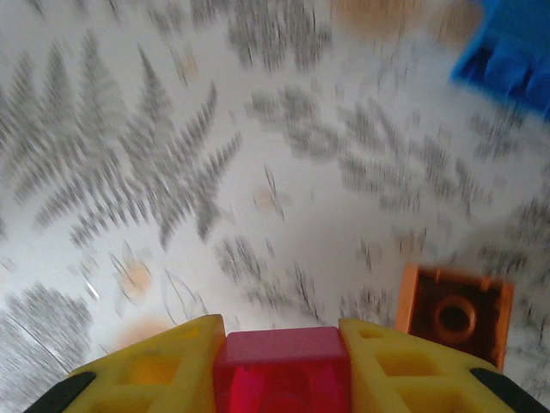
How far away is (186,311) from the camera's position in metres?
0.147

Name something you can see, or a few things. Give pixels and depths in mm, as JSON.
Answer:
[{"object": "magenta brick", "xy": [280, 358], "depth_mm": 73}]

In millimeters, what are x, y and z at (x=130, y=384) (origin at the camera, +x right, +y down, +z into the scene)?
(-27, 33, 61)

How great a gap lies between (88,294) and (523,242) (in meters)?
0.189

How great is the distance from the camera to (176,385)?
0.059 m

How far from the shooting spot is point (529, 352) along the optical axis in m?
0.127

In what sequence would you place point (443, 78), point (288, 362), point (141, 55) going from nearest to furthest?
point (288, 362) → point (443, 78) → point (141, 55)

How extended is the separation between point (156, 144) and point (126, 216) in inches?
1.43

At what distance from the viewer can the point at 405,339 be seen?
2.97 inches

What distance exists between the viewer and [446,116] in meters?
0.140

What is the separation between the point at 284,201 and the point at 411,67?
0.262 ft

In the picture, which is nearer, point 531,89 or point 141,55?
point 531,89

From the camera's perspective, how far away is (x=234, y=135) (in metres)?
0.153

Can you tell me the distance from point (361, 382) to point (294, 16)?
0.152m

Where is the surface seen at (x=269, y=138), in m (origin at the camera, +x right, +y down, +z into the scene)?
(-0.004, -0.030, 0.150)

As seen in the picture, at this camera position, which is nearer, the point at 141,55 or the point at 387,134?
the point at 387,134

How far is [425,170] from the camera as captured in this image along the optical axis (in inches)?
5.49

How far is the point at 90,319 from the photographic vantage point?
0.504 feet
